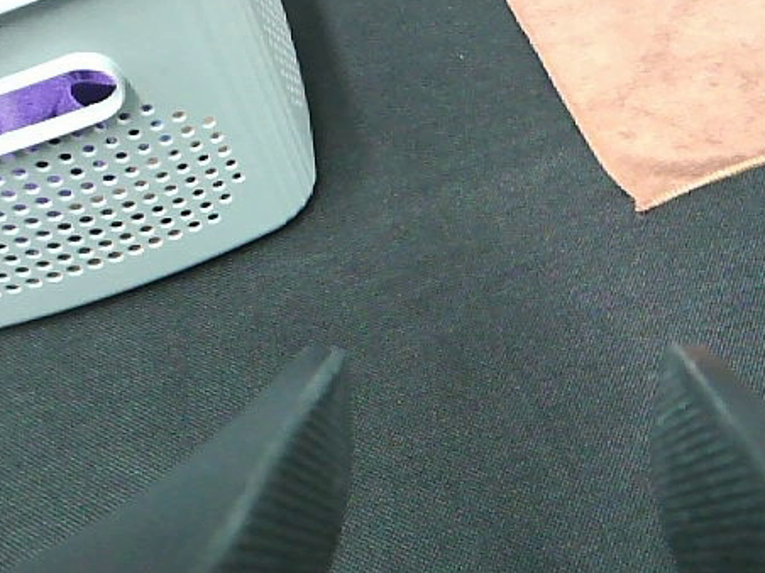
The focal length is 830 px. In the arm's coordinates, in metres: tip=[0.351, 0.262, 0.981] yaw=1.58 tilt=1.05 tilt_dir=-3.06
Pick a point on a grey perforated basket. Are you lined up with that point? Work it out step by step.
Grey perforated basket: pixel (183, 158)
Going straight down, the gripper lands: below the image
Gap right in the image ≈ -0.163 m
Gap up in the image ≈ 0.206 m
Image right, in the arm's axes = (cos(yaw), sin(yaw)) = (cos(1.58), sin(1.58)) = (-0.009, 1.000)
Image up, in the arm's axes = (-sin(yaw), cos(yaw)) = (-1.000, -0.009)
Move = gap right × image right + gap up × image up = -0.163 × (-0.009, 1.000) + 0.206 × (-1.000, -0.009) = (-0.205, -0.165) m
New position = tip + move = (0.351, 0.262) + (-0.205, -0.165) = (0.146, 0.097) m
Distance to move = √((-0.205)² + (-0.165)²) = 0.263 m
Lined up (within 0.02 m)? 0.263 ≥ 0.02, so no
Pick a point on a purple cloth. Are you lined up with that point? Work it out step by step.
Purple cloth: pixel (12, 107)
Going straight down, the gripper lands: below the image
Gap right in the image ≈ -0.213 m
Gap up in the image ≈ 0.194 m
Image right, in the arm's axes = (cos(yaw), sin(yaw)) = (cos(1.58), sin(1.58)) = (-0.009, 1.000)
Image up, in the arm's axes = (-sin(yaw), cos(yaw)) = (-1.000, -0.009)
Move = gap right × image right + gap up × image up = -0.213 × (-0.009, 1.000) + 0.194 × (-1.000, -0.009) = (-0.192, -0.215) m
New position = tip + move = (0.351, 0.262) + (-0.192, -0.215) = (0.159, 0.047) m
Distance to move = √((-0.192)² + (-0.215)²) = 0.288 m
Lined up (within 0.02 m)? 0.288 ≥ 0.02, so no
